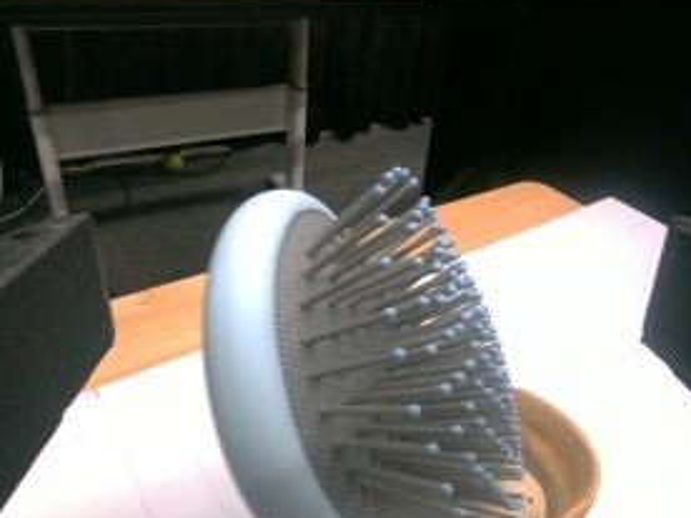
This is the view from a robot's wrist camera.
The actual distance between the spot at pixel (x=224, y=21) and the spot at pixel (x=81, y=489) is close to 91.5cm.
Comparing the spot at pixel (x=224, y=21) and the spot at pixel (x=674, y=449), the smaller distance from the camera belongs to the spot at pixel (x=674, y=449).
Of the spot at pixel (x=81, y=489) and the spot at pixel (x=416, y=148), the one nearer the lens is the spot at pixel (x=81, y=489).
